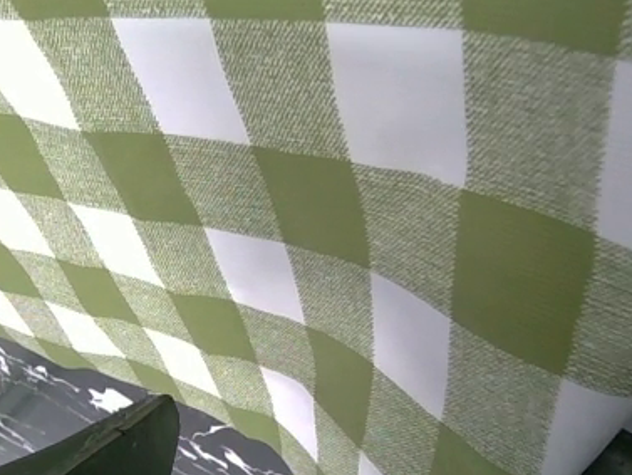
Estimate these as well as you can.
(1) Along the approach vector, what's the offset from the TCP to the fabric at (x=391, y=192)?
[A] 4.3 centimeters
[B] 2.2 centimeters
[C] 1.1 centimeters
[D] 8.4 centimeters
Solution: C
